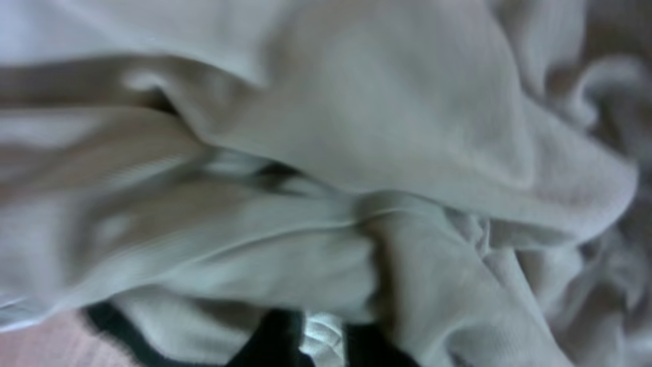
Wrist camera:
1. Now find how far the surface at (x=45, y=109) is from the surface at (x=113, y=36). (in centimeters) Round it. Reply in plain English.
As the crow flies, the surface at (x=113, y=36) to the surface at (x=45, y=109) is 3 cm.
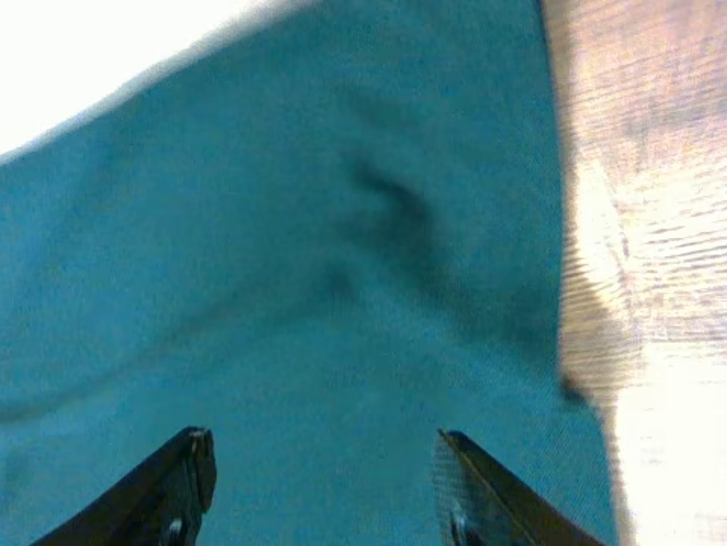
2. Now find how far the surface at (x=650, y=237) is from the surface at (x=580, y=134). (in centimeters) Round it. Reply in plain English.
As the crow flies, the surface at (x=580, y=134) to the surface at (x=650, y=237) is 4 cm.
